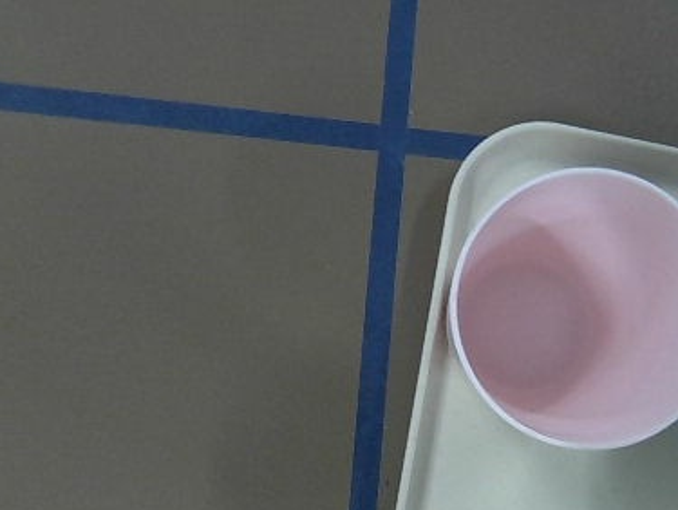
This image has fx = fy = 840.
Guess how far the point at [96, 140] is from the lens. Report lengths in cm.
About 31.3 cm
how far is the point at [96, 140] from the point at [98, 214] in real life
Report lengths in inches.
About 1.1 in
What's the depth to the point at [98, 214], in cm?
About 31.0 cm
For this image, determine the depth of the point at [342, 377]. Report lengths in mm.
About 303 mm
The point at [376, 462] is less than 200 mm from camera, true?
No
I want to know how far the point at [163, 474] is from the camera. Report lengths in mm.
About 297 mm
